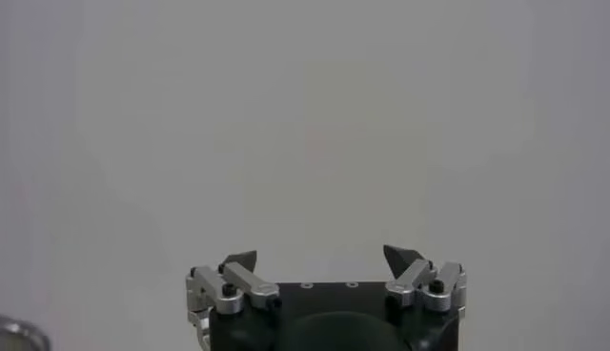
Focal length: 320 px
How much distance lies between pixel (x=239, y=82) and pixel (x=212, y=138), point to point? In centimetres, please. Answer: approx 8.4 centimetres
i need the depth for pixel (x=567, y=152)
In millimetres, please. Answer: It's about 448 millimetres away.
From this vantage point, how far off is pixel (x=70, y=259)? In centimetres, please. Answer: I'd estimate 43.3 centimetres.
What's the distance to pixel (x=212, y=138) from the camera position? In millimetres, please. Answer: Around 424 millimetres.
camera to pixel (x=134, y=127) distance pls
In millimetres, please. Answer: About 420 millimetres from the camera.
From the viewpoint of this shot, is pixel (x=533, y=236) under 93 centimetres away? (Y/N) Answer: Y
